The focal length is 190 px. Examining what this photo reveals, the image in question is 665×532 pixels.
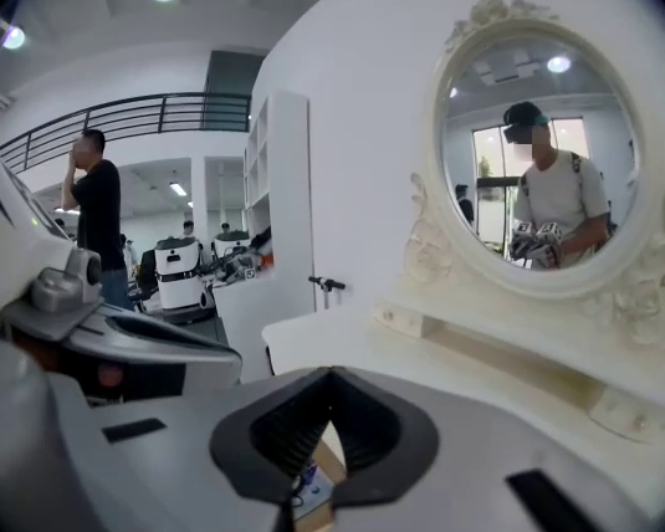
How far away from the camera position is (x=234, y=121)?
97.88 inches

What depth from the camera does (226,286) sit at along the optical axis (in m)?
0.94

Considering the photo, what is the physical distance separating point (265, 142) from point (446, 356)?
4.346ft

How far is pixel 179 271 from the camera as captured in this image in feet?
6.01

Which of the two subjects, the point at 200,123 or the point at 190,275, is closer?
the point at 190,275

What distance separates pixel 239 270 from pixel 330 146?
32.94 inches

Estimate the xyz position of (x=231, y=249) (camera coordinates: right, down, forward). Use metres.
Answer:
(-1.226, -0.211, 2.132)

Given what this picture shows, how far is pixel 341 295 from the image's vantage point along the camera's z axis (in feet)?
3.10

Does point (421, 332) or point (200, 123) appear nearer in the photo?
point (421, 332)

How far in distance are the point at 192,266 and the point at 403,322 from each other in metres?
2.35

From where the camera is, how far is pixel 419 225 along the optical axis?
489 mm

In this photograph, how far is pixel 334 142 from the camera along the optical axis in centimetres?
81.3

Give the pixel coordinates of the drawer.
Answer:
[315,489]

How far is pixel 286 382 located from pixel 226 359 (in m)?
0.05

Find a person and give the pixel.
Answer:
(97, 206)

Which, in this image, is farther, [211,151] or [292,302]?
[211,151]

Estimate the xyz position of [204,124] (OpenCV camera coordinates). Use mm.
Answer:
(-2040, -2273, 2272)

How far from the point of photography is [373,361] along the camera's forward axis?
0.36 m

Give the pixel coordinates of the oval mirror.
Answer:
(542, 162)

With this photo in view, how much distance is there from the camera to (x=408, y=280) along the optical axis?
1.785ft
